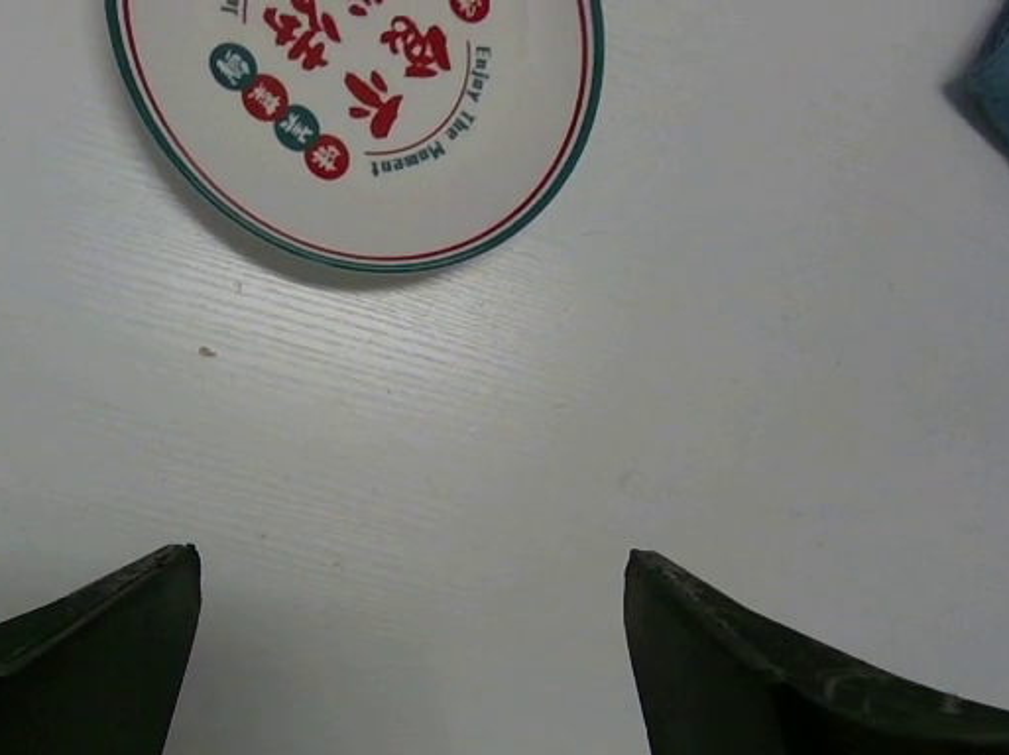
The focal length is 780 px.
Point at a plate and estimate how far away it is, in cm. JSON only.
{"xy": [378, 136], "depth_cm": 32.6}
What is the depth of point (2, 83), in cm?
28.7
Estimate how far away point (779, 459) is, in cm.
39.6
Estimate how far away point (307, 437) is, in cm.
32.9
